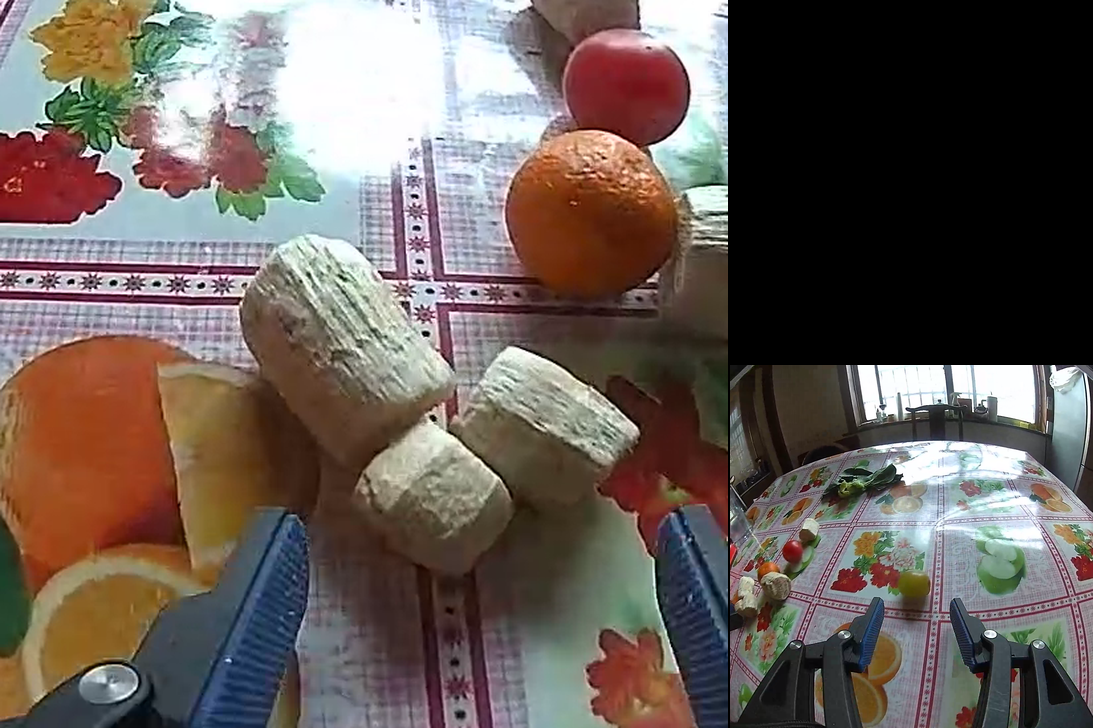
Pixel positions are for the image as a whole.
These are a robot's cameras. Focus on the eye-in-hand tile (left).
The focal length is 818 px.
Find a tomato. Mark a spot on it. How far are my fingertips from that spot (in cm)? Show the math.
Where the fingertips would meet: at (477, 525), depth: about 13.1 cm
Tomato: at (627, 88), depth: about 19.3 cm
Ahead = object depth - fingertip depth = 19.3 - 13.1 = 6.2 cm
Right of the fingertips: about 3.7 cm
Down from the fingertips: about -9.0 cm
Distance = sqrt(ahead^2 + right^2 + down^2) = sqrt(6.2^2 + 3.7^2 + (-9.0)^2) = 11.5 cm
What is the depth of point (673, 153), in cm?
21.5
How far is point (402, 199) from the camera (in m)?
0.186
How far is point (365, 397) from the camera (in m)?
0.131
